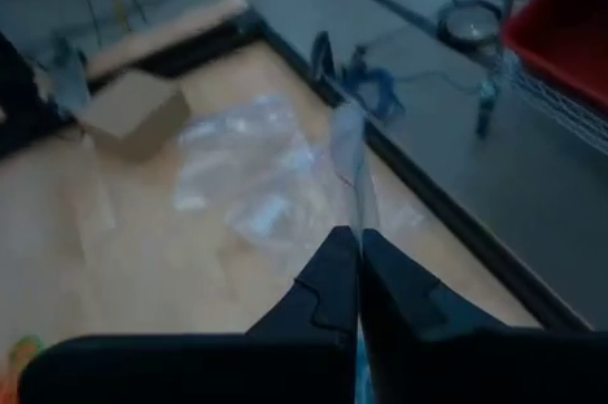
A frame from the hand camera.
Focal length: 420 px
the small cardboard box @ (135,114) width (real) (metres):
0.125
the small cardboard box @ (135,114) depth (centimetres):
52.8
